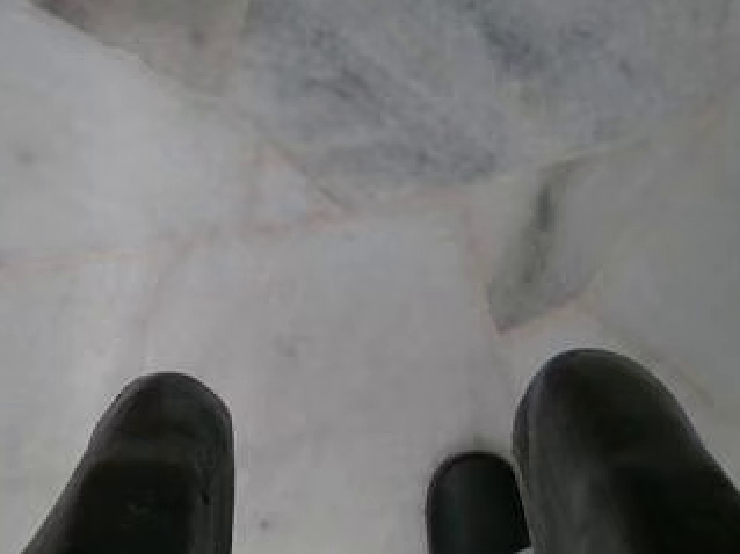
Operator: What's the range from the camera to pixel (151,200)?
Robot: 25.6 in, roughly.
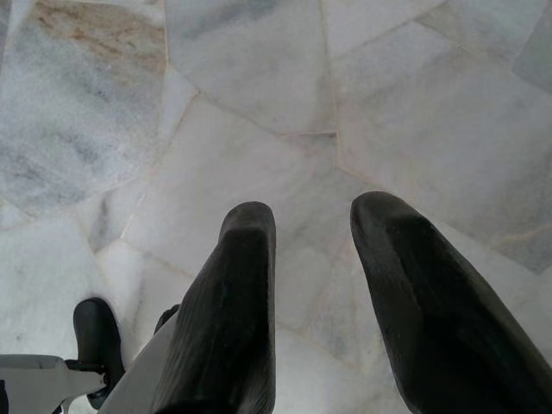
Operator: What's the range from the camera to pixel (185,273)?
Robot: 25.3 in, roughly.
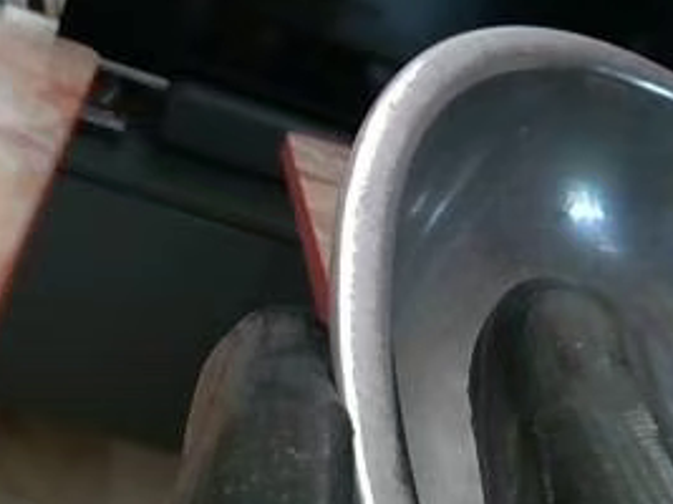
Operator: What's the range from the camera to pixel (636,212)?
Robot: 7.3 in, roughly.
